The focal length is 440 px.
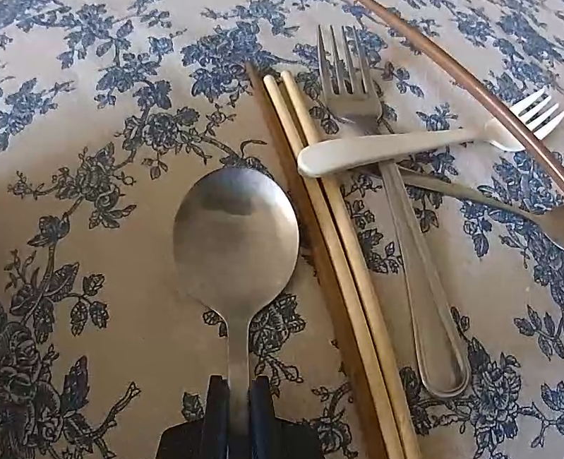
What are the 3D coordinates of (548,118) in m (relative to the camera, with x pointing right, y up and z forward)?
(0.139, 0.062, 0.192)

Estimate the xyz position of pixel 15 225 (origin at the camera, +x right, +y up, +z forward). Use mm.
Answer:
(-109, 4, 154)

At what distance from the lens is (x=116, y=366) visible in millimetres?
128

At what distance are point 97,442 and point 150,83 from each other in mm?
165

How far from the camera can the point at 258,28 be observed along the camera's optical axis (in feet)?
0.766

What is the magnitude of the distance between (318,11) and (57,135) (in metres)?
0.172

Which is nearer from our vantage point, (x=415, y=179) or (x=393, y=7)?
(x=415, y=179)

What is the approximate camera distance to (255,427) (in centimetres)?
9.2

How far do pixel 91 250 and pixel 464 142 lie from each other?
0.171 meters

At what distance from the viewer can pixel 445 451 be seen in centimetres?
11.9

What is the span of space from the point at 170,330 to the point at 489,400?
0.112 m

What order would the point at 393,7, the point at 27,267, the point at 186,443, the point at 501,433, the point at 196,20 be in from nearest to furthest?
1. the point at 186,443
2. the point at 501,433
3. the point at 27,267
4. the point at 196,20
5. the point at 393,7

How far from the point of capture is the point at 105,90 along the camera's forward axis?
0.199 meters

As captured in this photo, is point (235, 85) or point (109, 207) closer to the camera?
point (109, 207)

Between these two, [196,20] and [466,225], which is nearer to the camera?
[466,225]

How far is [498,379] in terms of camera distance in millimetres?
133

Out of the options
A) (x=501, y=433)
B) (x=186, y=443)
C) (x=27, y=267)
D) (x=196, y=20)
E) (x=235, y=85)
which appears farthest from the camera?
(x=196, y=20)

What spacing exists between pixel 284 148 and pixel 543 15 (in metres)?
0.306

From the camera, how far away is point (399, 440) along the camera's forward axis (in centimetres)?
11.8

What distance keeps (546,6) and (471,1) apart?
0.109 m

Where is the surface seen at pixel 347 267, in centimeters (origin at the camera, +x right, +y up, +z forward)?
(2.3, -1.3, 14.9)

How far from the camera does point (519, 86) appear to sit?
22.8 centimetres

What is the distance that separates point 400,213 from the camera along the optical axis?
0.164 m
